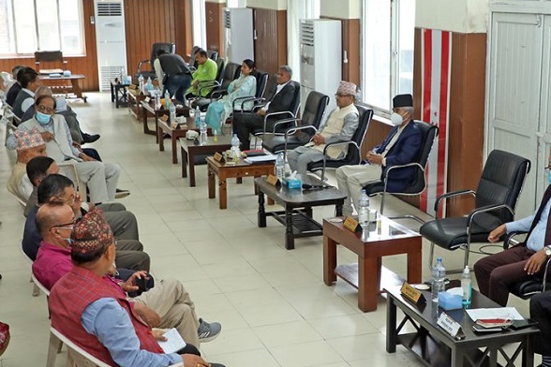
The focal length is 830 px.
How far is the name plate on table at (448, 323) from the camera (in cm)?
410.4
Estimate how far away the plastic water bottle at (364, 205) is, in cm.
562.9
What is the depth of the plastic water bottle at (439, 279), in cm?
452.0
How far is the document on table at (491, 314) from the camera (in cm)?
421.5
